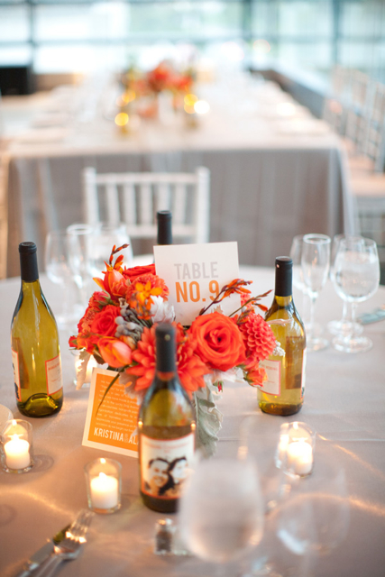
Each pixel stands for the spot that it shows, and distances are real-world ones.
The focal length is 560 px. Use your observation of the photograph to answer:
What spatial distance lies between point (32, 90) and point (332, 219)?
9076 mm

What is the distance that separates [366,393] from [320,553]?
50 cm

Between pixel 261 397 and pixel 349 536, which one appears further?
pixel 261 397

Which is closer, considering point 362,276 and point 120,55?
point 362,276

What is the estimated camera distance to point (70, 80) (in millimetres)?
10367

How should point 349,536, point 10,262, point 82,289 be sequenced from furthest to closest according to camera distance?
point 10,262 → point 82,289 → point 349,536

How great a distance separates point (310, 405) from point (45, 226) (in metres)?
2.32

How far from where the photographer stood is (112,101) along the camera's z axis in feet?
14.7

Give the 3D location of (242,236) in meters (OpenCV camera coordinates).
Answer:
(0.28, -0.29, 3.12)

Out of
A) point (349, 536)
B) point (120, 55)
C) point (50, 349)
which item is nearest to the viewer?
point (349, 536)

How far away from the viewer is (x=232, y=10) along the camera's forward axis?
9.73 m

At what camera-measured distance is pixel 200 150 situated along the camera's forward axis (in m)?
3.03

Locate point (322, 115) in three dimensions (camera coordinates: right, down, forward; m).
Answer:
(1.33, -1.77, 5.74)

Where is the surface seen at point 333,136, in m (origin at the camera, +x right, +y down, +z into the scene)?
(0.80, -0.86, 3.18)

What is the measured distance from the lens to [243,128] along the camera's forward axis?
3.50 m

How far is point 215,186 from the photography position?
3062mm

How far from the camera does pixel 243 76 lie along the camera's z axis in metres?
6.20

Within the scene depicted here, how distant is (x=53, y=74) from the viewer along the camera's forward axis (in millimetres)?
10430

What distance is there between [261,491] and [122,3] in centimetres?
1056

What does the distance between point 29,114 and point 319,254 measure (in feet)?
30.4

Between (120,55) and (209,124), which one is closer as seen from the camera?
(209,124)

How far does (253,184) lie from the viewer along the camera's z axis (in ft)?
10.0

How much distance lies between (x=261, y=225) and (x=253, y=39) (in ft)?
25.8
